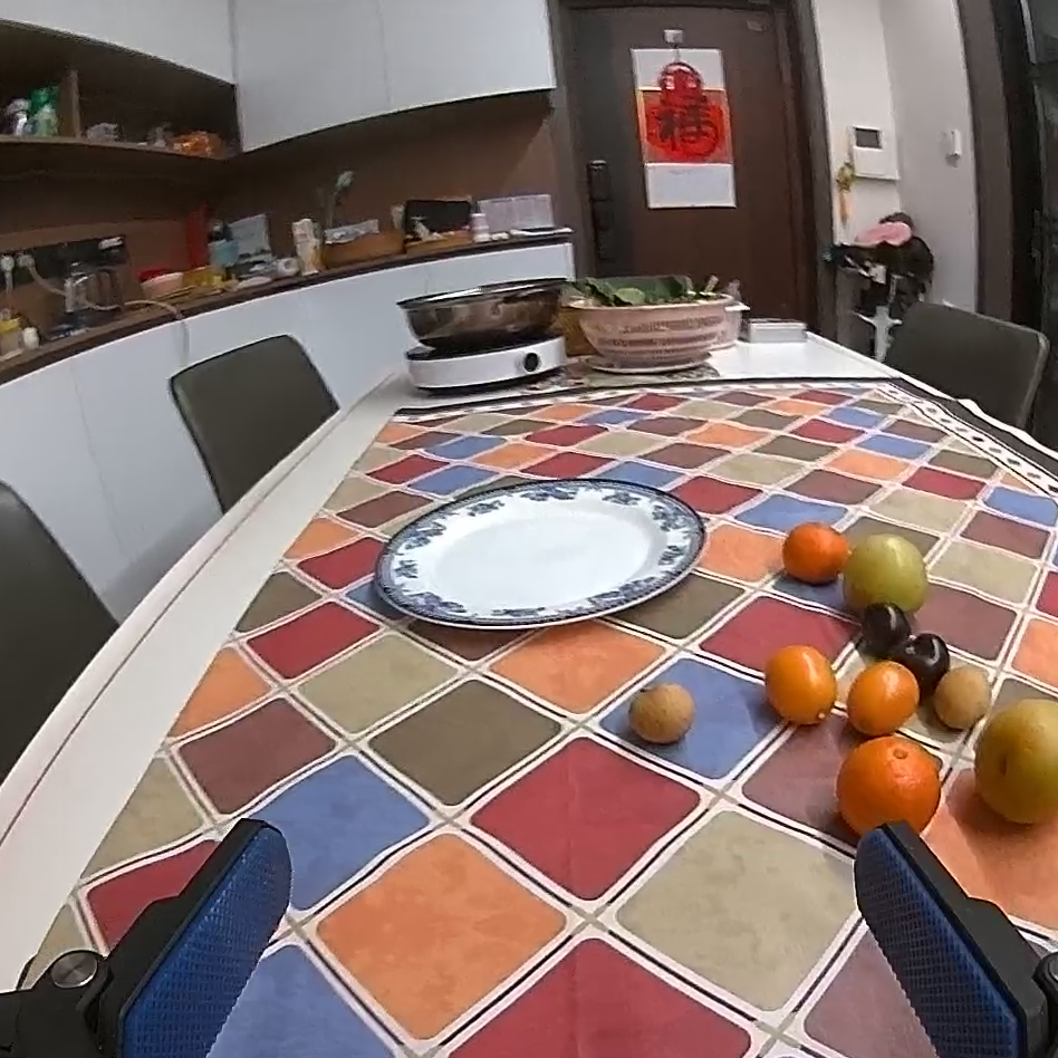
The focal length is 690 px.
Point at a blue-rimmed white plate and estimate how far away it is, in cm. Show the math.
Position in the image: (534, 555)
Opposite edges: (377, 566), (703, 542)
Span in the image = √((703 - 377)² + (566 - 542)²) = 327 px
Physical span ≈ 21.4 cm
Distance from the camera = focal length × physical span / span in the image = 690 × 21.4 / 327 = 45.2 cm
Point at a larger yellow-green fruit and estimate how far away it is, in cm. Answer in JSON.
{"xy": [1036, 757], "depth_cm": 20.3}
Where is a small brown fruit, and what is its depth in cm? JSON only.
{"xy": [664, 711], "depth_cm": 28.2}
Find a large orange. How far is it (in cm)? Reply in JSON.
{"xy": [887, 781], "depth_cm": 21.8}
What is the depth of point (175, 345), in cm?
121.0
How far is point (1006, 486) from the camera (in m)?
0.515
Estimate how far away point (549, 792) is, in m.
0.273
